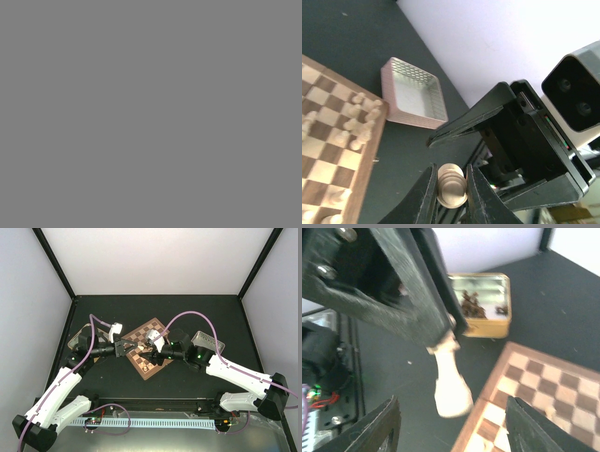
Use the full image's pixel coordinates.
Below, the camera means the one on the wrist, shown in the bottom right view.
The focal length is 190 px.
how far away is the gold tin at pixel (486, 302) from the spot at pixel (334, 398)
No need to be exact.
About 43 cm.
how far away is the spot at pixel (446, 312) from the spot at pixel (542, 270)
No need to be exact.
About 65 cm.
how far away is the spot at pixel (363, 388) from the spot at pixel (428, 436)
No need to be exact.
About 18 cm.
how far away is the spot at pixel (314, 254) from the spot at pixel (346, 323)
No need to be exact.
About 50 cm.
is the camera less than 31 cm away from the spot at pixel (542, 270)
No
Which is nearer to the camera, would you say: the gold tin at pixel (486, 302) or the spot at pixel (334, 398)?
The spot at pixel (334, 398).
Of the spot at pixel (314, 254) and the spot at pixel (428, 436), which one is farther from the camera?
Looks like the spot at pixel (428, 436).
